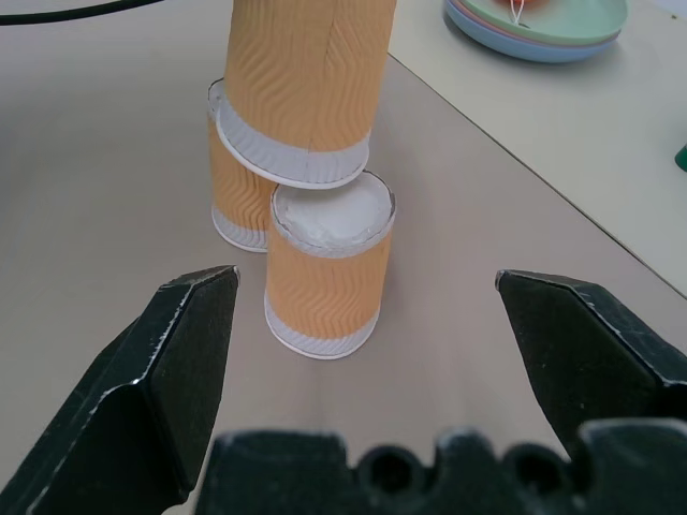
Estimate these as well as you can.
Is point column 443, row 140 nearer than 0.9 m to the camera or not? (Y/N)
Y

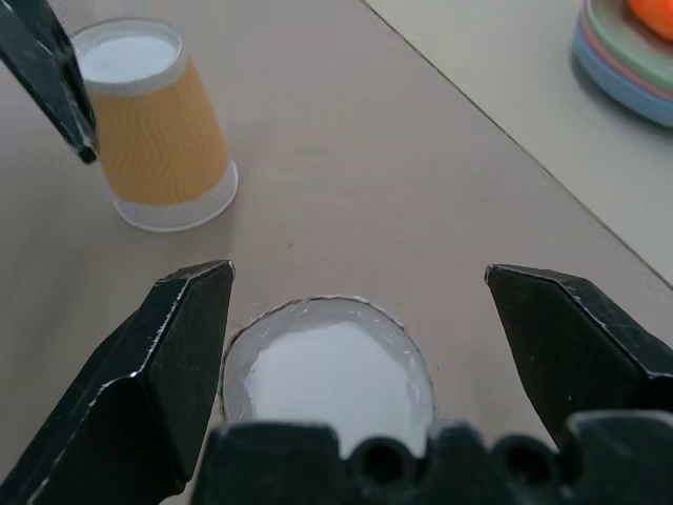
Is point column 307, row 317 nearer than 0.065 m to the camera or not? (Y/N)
N

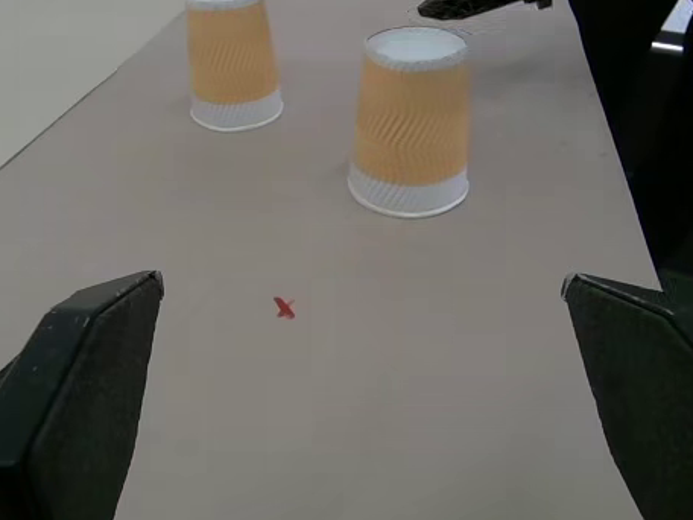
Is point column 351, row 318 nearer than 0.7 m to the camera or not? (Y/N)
Y

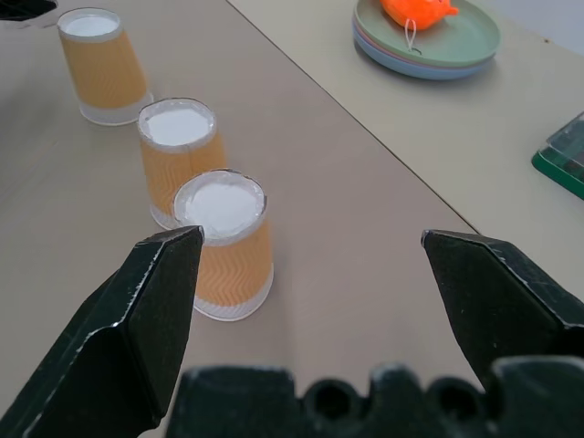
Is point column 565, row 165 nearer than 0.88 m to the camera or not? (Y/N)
Y

